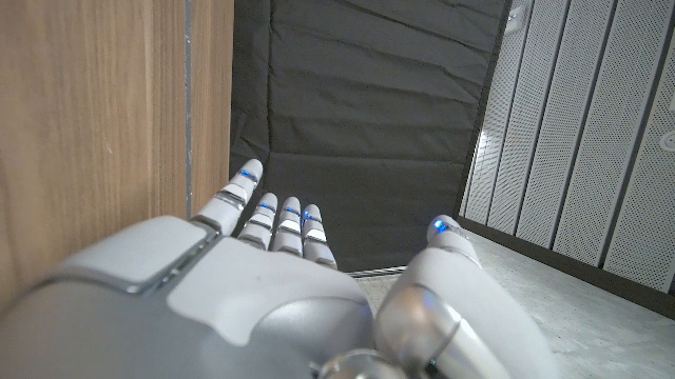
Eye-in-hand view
In this picture, how far from the camera is the spot at 87,179? (in millimetres) No need to be exact. Reply in plain English. Answer: The depth is 126 millimeters.
Find the depth of the spot at 89,86. (in millimetres) No need to be exact. Reply in plain English. Answer: The camera is 124 millimeters from the spot at 89,86.
Where along the depth axis is the spot at 564,171, counting from the camera? (in millimetres) No need to be exact. Reply in plain English. Answer: It's 1155 millimeters away.
Of the spot at 394,64 and the spot at 509,107, is the latter farther from the camera? (Y/N) Answer: Y
Which has the larger distance to the camera, the spot at 229,272 or the spot at 215,51? Reply in plain English. Answer: My answer is the spot at 215,51.
